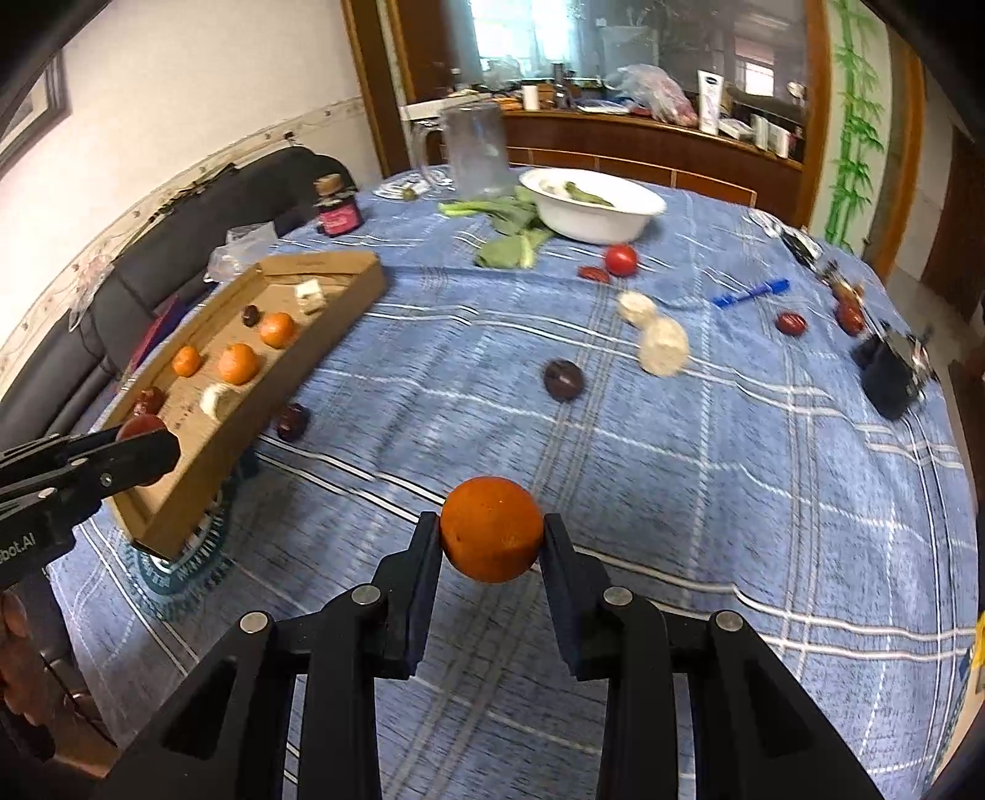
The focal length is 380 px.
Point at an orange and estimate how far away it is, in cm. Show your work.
Pixel: (490, 517)
Opposite edges: (491, 476), (491, 583)
Span in the image = 583 − 476 = 107 px
Actual span ≈ 3.1 cm
Depth = focal length × actual span / span in the image = 380 × 3.1 / 107 = 11.0 cm
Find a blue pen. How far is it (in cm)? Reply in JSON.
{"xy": [774, 287], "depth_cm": 27.7}
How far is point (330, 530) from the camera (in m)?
0.187
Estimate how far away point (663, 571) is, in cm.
15.5
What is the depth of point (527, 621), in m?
0.150
